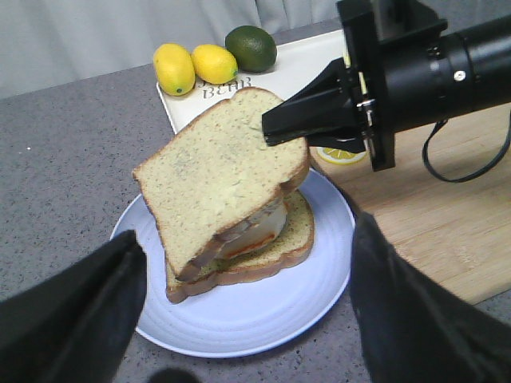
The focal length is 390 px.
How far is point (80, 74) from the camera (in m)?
0.680
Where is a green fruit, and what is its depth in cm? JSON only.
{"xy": [251, 44], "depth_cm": 59.4}
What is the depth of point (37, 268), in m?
0.387
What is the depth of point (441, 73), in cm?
24.0
